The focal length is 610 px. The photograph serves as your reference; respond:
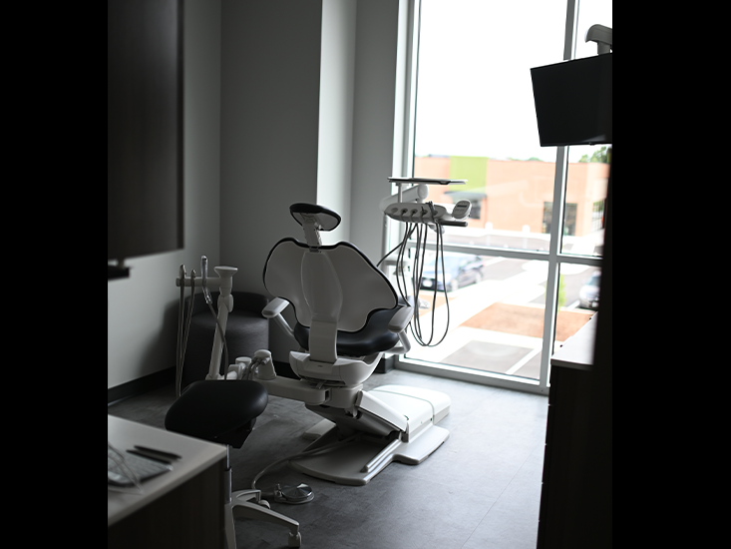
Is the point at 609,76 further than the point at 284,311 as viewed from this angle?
No

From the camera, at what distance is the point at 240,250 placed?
400 centimetres

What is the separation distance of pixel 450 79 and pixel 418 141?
17.5 inches

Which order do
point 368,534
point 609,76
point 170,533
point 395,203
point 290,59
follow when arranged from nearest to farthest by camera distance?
point 170,533 < point 609,76 < point 368,534 < point 395,203 < point 290,59

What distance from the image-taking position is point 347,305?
252 centimetres

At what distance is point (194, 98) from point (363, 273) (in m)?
1.92

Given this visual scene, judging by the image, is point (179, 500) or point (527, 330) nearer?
point (179, 500)

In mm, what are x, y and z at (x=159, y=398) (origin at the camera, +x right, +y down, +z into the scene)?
(-706, 424, 2071)

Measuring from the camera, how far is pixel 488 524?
2323 millimetres

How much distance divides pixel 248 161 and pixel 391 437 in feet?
6.62

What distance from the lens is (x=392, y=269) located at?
161 inches

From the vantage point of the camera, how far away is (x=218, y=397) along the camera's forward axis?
1.75 metres

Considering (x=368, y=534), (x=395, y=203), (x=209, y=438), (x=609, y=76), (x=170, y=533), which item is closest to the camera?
(x=170, y=533)

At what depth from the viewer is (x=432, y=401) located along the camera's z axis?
10.9ft

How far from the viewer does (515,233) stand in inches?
154

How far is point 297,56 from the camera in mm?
3705

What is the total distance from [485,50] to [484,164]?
71cm

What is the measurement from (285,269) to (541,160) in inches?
78.1

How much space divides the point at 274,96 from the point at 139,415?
3.25m

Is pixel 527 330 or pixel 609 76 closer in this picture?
pixel 609 76

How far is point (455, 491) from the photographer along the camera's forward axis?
101 inches

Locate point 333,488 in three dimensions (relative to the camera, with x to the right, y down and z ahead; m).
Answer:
(-0.13, 0.90, 2.55)

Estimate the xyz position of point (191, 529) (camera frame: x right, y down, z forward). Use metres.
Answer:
(-0.20, 0.29, 0.68)
